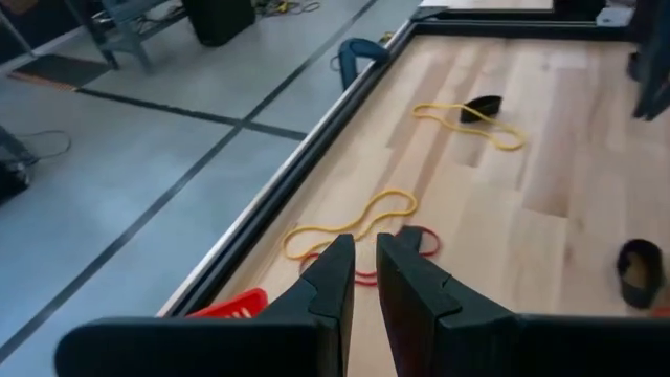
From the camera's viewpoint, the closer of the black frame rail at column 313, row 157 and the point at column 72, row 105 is the black frame rail at column 313, row 157.
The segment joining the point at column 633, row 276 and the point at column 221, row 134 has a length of 219 centimeters.
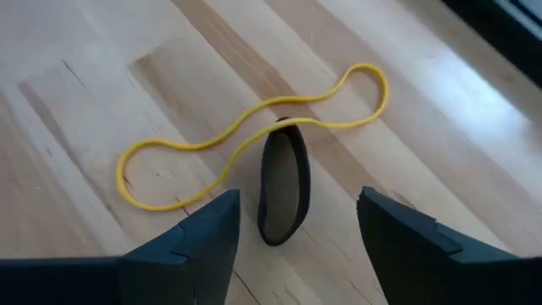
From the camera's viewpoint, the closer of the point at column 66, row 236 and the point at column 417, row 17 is the point at column 66, row 236.
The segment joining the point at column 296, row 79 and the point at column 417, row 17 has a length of 10 centimeters.
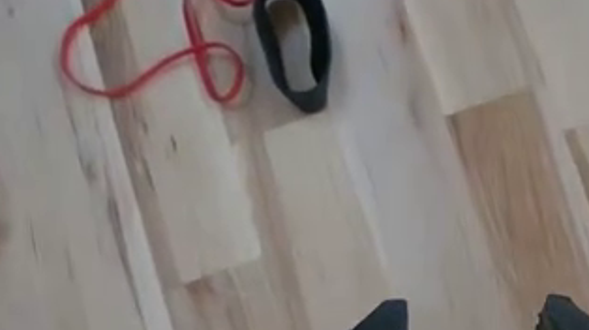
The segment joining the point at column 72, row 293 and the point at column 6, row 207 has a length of 5 centimeters.
